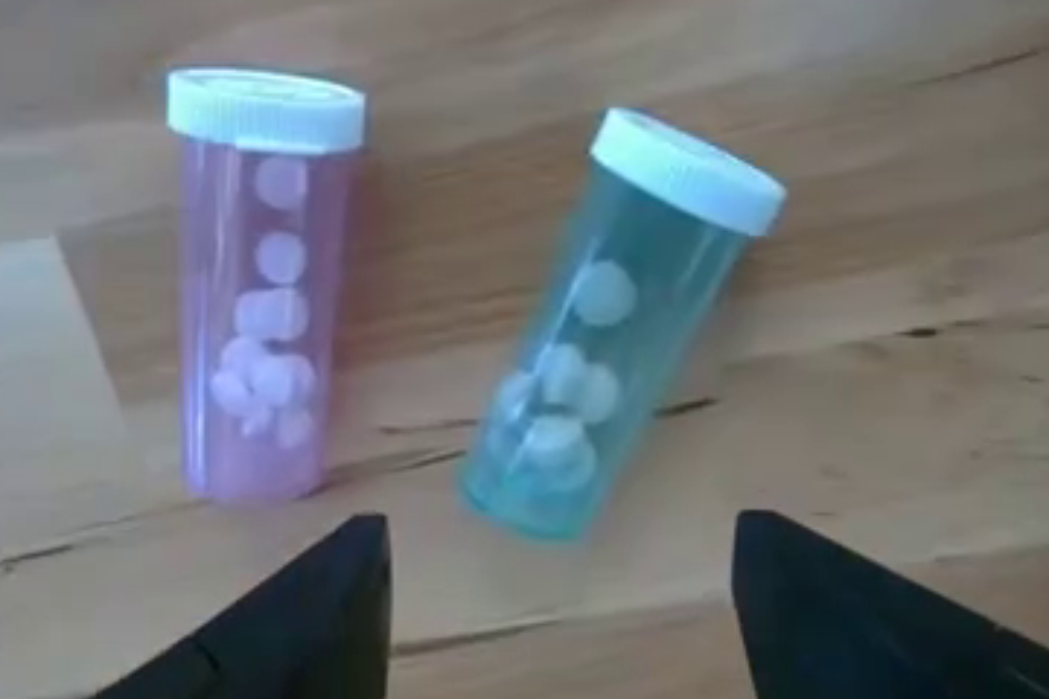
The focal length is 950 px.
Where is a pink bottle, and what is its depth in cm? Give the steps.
Location: (254, 278)
Edge pixels: (182, 285), (342, 285)
Size in the image = 342 − 182 = 160 px
Physical size ≈ 2.4 cm
Distance from the camera = focal length × physical size ÷ size in the image = 950 × 2.4 ÷ 160 = 14.2 cm
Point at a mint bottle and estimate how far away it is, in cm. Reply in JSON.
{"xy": [613, 318], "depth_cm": 14.1}
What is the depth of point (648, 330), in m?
0.14
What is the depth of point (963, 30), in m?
0.14
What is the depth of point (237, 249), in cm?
13.6
